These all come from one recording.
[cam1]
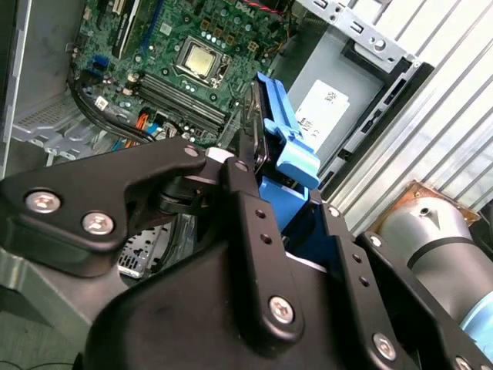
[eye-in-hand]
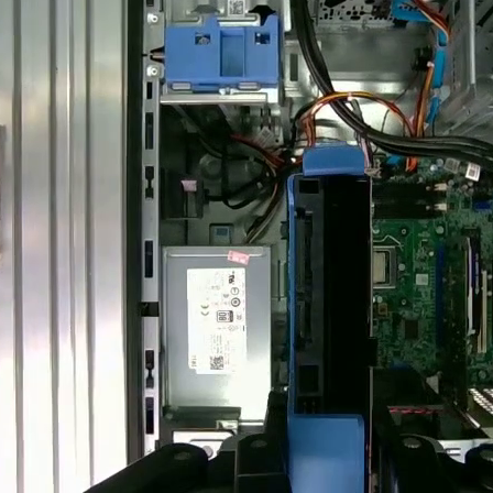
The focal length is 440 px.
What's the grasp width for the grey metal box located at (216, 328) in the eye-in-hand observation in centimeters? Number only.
7.9
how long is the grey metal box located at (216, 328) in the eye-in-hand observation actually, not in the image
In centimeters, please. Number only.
11.7
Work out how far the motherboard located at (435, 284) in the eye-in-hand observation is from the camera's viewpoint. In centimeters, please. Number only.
46.1
